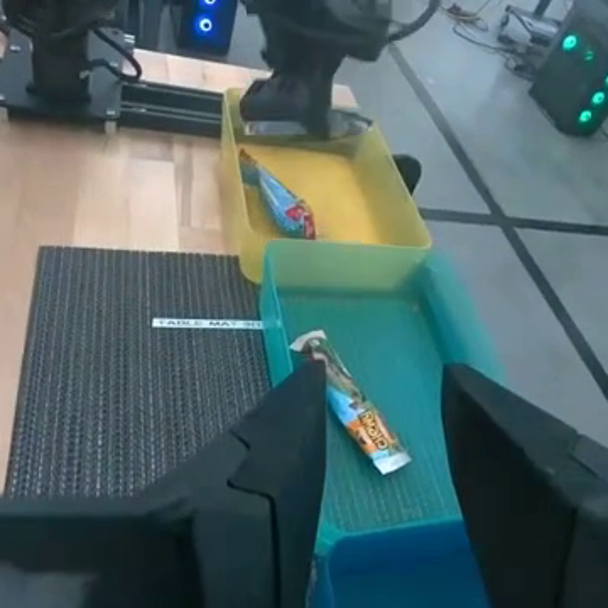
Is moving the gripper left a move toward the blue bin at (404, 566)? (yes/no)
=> no
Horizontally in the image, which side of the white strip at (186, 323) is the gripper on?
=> right
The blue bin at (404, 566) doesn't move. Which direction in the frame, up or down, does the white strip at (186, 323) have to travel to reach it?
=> down
